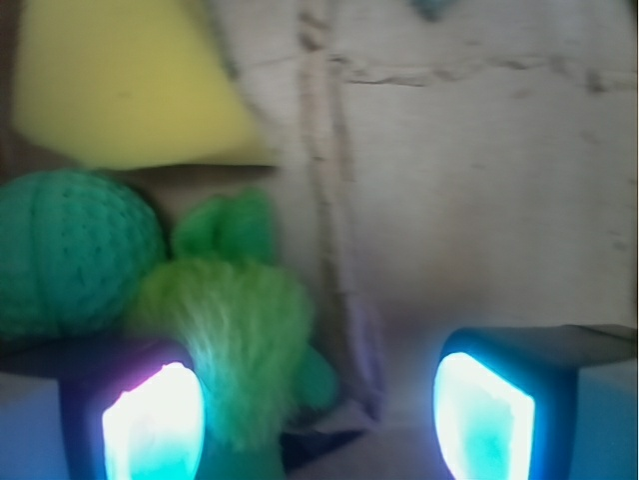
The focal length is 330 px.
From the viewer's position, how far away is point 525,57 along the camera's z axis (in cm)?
10.1

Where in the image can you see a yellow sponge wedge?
(126,85)

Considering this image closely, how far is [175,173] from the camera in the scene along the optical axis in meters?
0.11

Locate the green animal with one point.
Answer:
(236, 330)

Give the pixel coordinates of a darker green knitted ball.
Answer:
(71, 251)
